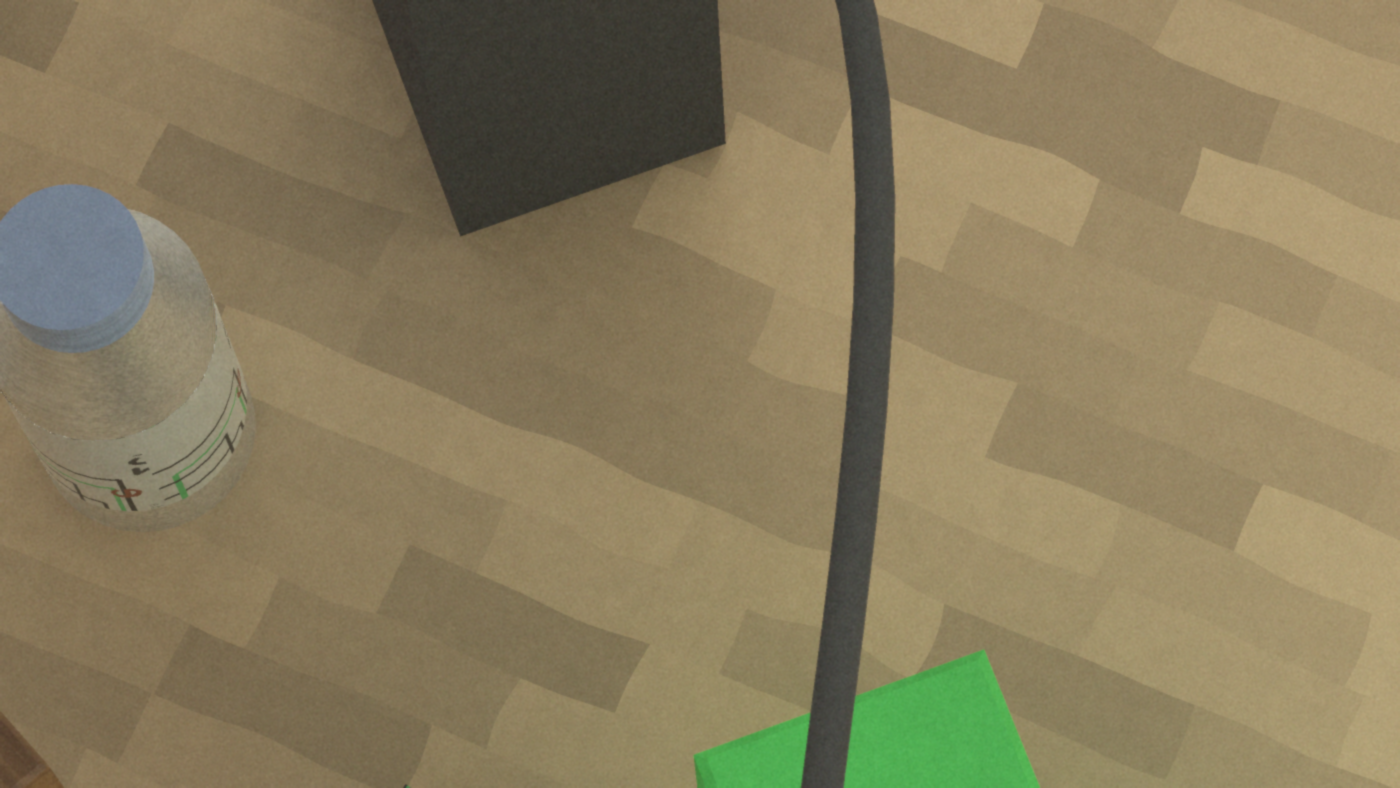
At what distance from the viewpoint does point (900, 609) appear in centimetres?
87.9

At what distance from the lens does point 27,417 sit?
2.730 ft

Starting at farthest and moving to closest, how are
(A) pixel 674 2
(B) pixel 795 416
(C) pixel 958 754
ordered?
(B) pixel 795 416
(A) pixel 674 2
(C) pixel 958 754

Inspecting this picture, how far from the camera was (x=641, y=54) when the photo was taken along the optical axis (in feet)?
2.799

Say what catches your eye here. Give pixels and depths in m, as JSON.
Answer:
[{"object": "bottle", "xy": [119, 361], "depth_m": 0.812}]

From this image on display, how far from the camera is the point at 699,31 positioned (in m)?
0.853

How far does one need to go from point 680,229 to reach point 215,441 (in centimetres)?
11.6

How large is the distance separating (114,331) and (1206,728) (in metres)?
0.242

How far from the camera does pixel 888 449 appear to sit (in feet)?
2.923

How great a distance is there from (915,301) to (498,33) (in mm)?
130

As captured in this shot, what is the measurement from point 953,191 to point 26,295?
21.7 cm

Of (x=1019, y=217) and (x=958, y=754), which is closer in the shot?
(x=958, y=754)

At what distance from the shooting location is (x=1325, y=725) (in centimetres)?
86.8

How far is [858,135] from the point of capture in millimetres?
684

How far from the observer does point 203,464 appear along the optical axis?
867 millimetres

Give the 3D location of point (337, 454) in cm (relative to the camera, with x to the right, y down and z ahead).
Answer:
(-7.8, 1.3, 89.4)

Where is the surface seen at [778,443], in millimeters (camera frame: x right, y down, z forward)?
(17, 11, 892)

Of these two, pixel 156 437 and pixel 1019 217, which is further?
pixel 1019 217
